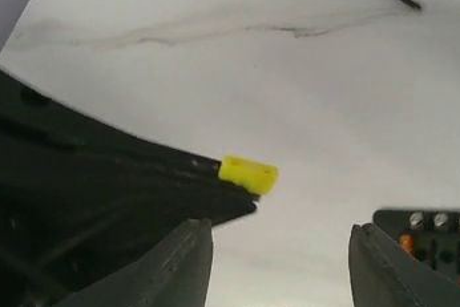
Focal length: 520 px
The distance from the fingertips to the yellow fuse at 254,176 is 0.04 meters.
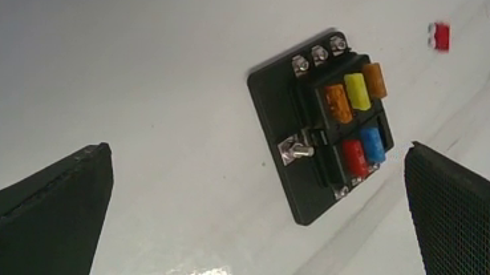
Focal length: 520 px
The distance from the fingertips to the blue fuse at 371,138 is 0.13 meters.
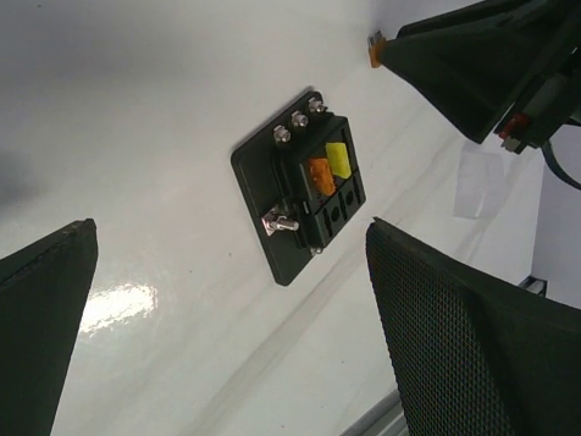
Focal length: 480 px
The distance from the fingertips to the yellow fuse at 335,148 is 0.11 meters.
